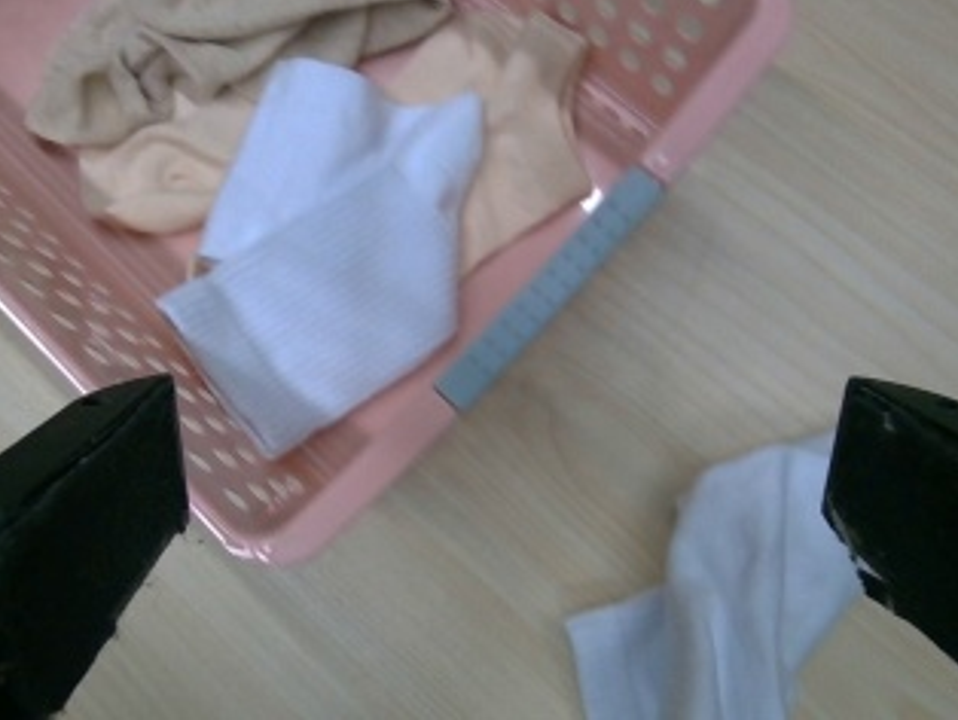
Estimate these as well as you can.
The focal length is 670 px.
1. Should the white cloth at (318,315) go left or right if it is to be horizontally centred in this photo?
right
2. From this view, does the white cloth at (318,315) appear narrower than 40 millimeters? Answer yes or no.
no
